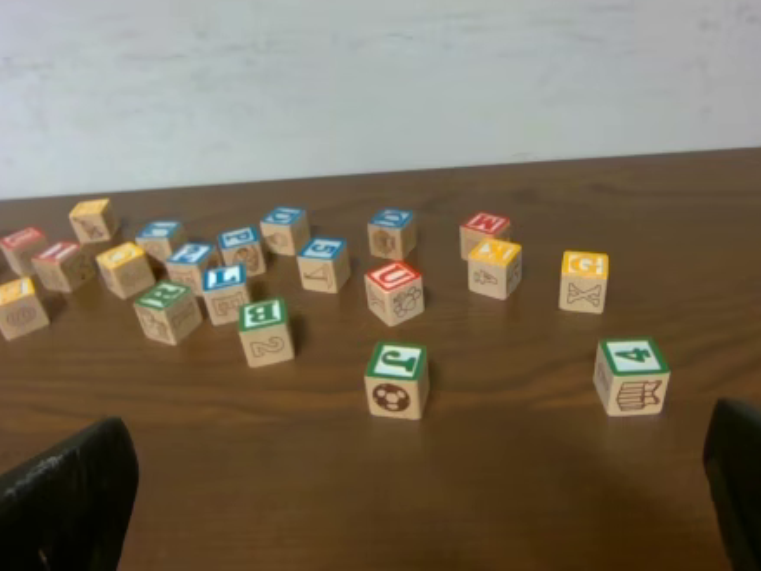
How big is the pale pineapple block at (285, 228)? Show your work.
Physical span ≈ 4.0 cm
Endpoints: (285, 207), (285, 254)
Apparent span = 254 − 207 = 47 px
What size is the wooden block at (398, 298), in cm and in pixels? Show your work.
Physical span ≈ 4.1 cm
Endpoints: (385, 265), (407, 320)
Apparent span = √((407 − 385)² + (320 − 265)²) = 59 px
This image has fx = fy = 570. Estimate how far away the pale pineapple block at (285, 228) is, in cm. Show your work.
Distance from the camera = focal length × physical span / apparent span = 570 × 4.0 / 47 = 48.5 cm
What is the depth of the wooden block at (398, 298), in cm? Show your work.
Distance from the camera = focal length × physical span / apparent span = 570 × 4.1 / 59 = 39.6 cm
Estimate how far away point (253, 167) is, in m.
0.625
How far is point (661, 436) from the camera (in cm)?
29.7
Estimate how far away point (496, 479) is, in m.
0.282
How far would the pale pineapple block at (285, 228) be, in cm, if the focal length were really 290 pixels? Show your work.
Distance from the camera = focal length × physical span / apparent span = 290 × 4.0 / 47 = 24.7 cm
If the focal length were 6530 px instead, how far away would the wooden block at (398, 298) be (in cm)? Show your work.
Distance from the camera = focal length × physical span / apparent span = 6530 × 4.1 / 59 = 453.8 cm
